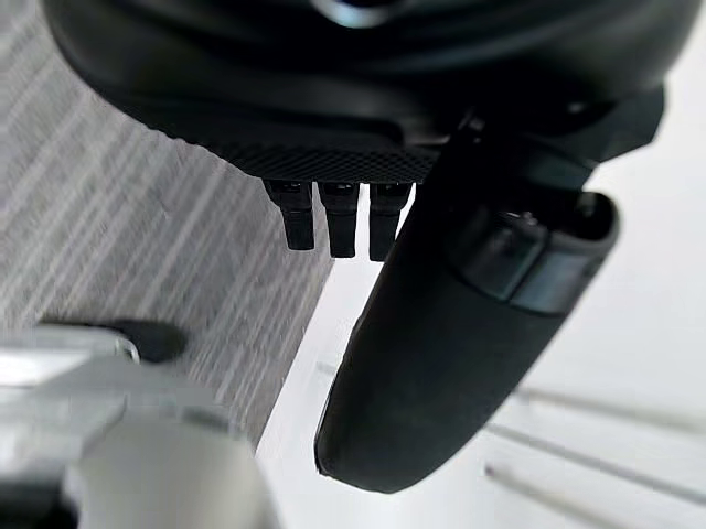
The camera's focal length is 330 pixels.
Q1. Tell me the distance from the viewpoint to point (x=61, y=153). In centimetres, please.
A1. 49.4 cm

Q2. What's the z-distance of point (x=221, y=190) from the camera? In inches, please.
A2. 23.8 in

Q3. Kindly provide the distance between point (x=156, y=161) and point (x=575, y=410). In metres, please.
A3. 0.667 m

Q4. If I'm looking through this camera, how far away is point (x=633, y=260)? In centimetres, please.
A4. 25.5 cm

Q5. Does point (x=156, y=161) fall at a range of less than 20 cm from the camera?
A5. no

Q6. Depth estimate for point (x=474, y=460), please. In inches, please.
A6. 11.3 in

